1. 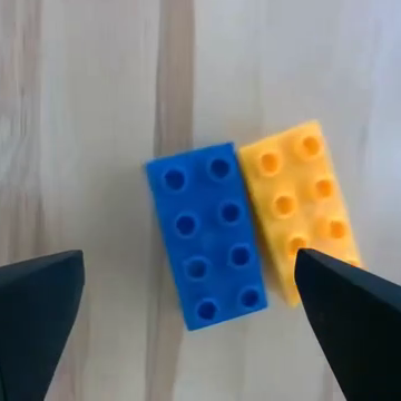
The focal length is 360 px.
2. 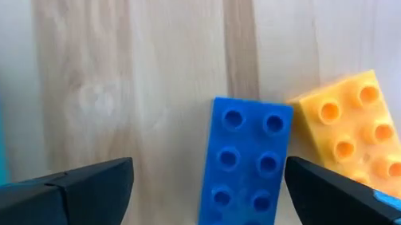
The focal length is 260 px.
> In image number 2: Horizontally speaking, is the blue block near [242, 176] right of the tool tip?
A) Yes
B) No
A
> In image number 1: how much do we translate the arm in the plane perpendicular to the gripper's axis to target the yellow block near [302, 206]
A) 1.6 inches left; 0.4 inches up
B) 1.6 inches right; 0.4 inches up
B
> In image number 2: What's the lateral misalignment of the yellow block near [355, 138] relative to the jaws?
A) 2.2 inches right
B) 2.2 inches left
A
